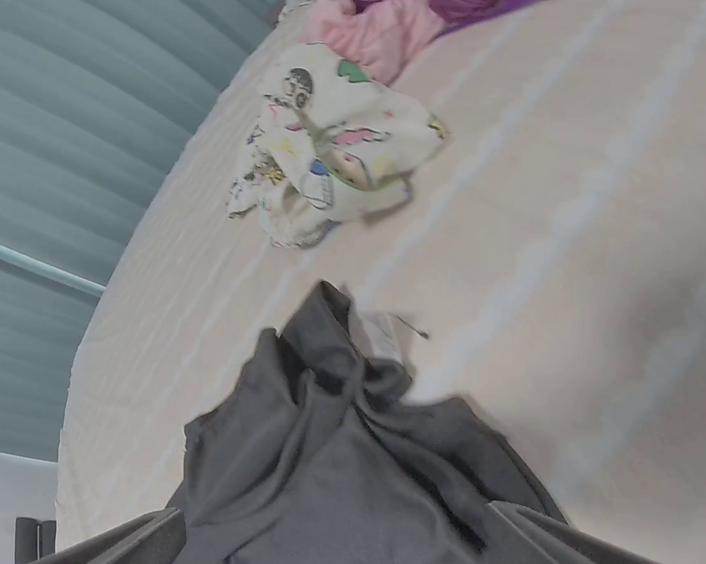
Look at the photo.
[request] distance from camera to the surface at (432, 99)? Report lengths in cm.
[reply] 26.8 cm
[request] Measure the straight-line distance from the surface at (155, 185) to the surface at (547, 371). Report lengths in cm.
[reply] 158.9 cm
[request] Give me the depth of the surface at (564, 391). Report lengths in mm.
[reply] 122 mm
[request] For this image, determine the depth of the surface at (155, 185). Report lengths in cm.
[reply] 131.1 cm
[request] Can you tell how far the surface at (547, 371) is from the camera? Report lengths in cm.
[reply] 13.1 cm
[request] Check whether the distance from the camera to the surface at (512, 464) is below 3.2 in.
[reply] no
